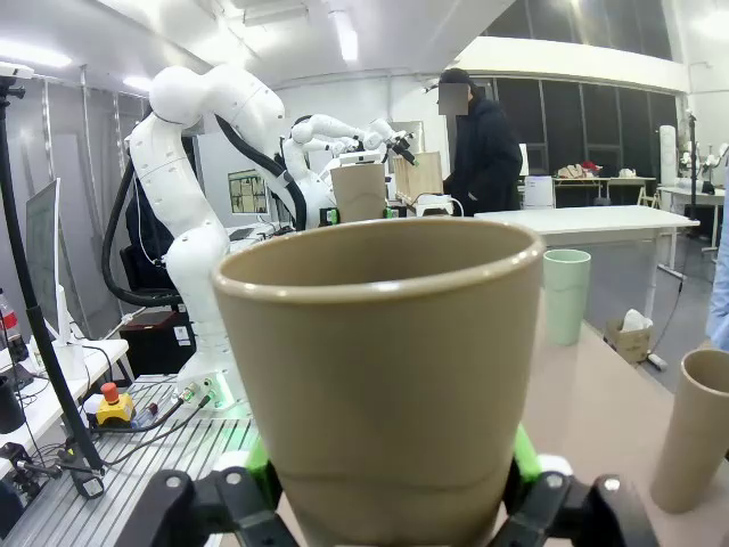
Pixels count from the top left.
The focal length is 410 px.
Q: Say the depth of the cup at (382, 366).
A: 0.06 m
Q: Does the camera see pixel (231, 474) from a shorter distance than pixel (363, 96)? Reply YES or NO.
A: YES
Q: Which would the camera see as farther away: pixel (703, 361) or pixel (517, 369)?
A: pixel (703, 361)
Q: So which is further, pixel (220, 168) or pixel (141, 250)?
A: pixel (220, 168)
